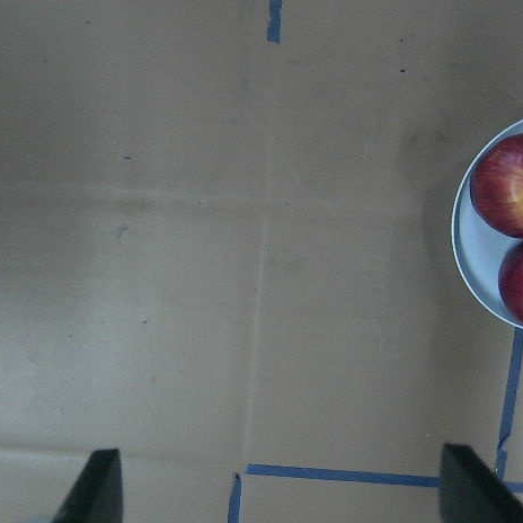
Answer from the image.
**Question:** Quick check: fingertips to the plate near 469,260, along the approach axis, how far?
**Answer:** 11.2 inches

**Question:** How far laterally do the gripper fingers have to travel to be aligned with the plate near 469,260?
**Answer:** 7.0 inches to the right

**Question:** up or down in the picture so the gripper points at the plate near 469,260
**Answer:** up

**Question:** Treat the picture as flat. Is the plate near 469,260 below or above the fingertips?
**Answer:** above

